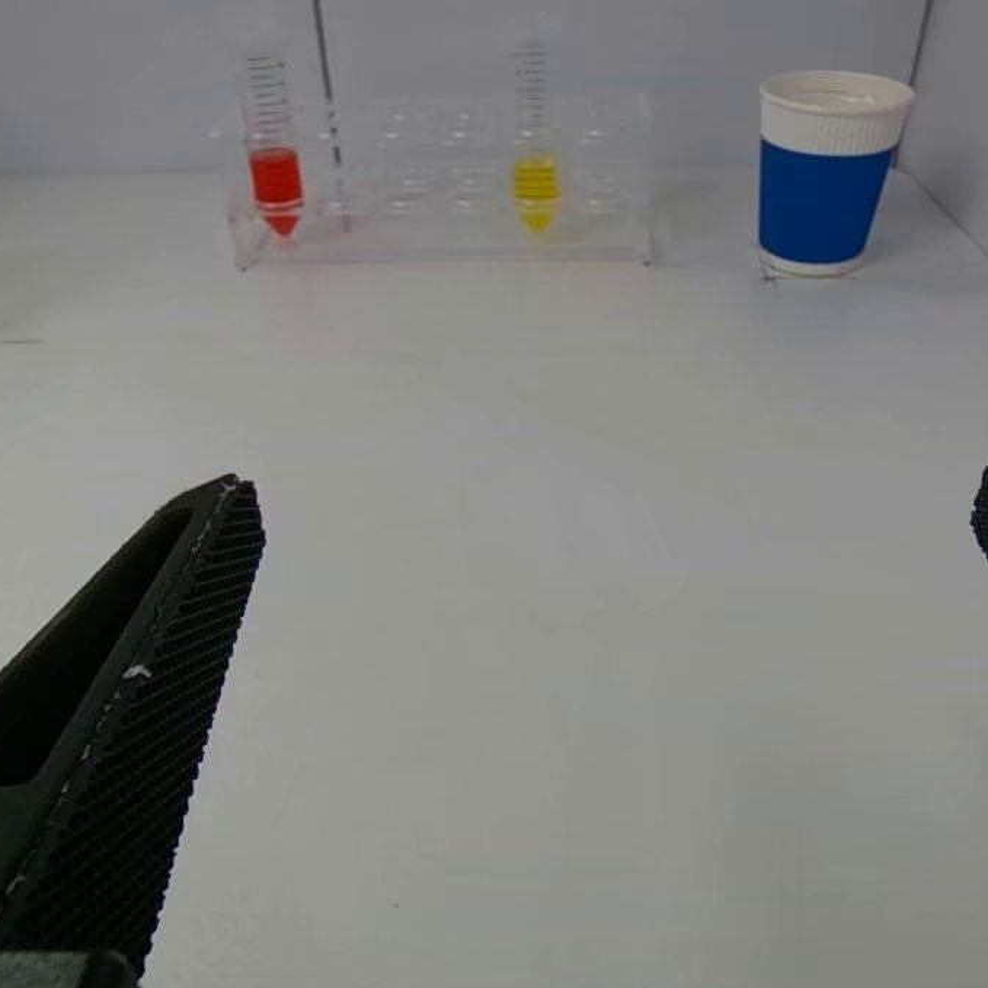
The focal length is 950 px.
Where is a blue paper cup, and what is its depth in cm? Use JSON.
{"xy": [833, 114], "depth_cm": 45.5}
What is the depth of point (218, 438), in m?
0.39
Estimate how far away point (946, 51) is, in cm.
59.4
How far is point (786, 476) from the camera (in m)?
0.37
